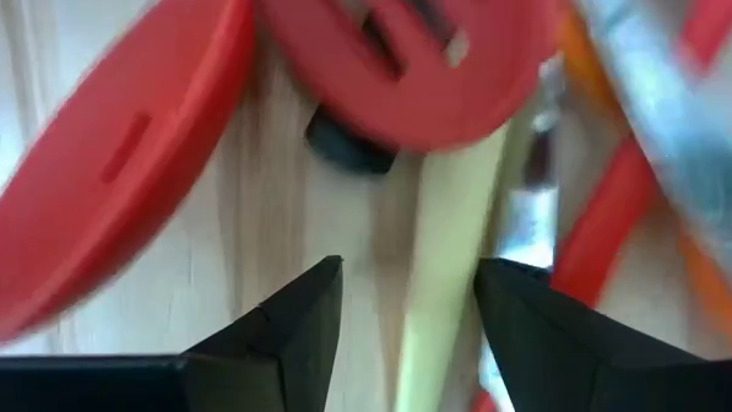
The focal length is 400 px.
quick check: the thin pale-yellow tool handle seen at x=443, y=245 or the spot at pixel x=85, y=190 closer to cam? spot at pixel x=85, y=190
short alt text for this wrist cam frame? Gripper over colorful kitchen-style tools on wood
What's the camera depth reading for the spot at pixel x=213, y=310, in centimetres? 12.2
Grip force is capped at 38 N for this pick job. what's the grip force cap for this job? 38 N
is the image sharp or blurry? It's blurry, with most of the objects looking soft.
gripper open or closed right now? It's open, with a clear gap between the two black fingers.
How much distance separates the camera from the spot at pixel x=419, y=63, in centimetres? 8.4
